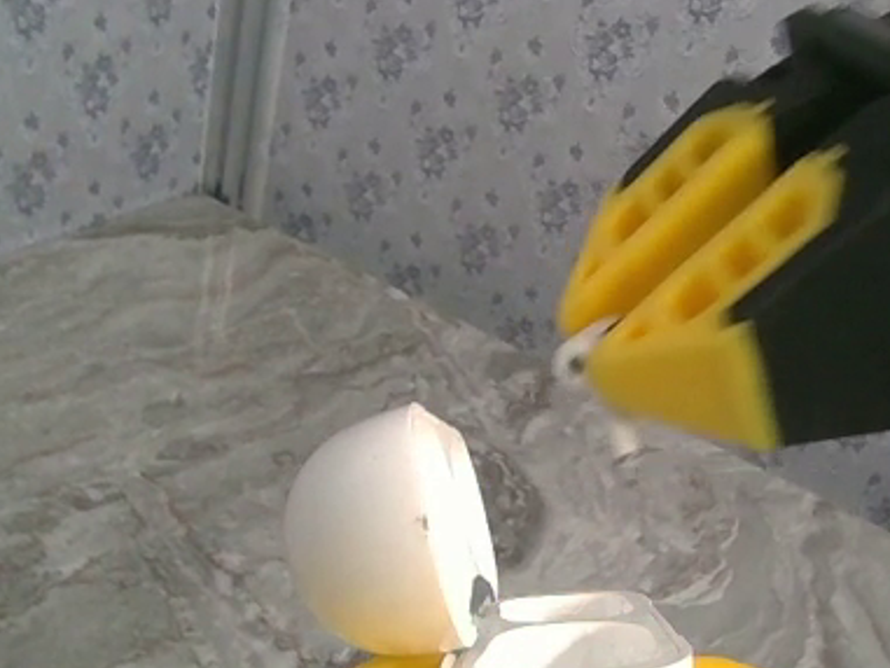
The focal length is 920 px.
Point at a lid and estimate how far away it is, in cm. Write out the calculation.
Position in the image: (388, 522)
Edges: (359, 424), (416, 653)
Span in pixels = sqrt((416 - 359)^2 + (653 - 424)^2) = 236 px
Real span: about 2.0 cm
Depth = focal length * real span / span in pixels = 920 * 2.0 / 236 = 7.8 cm
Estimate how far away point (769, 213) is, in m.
0.179
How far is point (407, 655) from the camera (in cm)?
8.0
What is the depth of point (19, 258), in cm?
63.3
